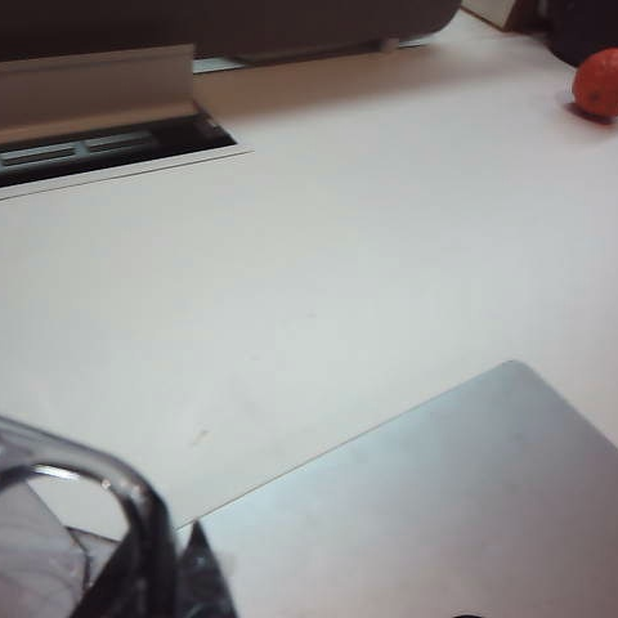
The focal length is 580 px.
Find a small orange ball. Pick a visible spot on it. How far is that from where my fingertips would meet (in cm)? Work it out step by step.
Where the fingertips would meet: at (167, 544), depth ≈ 9.5 cm
Small orange ball: at (600, 80), depth ≈ 71.4 cm
Forward = object depth - fingertip depth = 71.4 - 9.5 = 61.9 cm
Right of the fingertips ≈ 46.8 cm
Down from the fingertips ≈ -31.9 cm
Straight-line distance = √(forward² + right² + down²) = √(61.9² + 46.8² + (-31.9)²) = 83.9 cm
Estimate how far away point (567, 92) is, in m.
0.787
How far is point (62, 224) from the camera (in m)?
0.458
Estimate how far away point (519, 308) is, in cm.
45.9
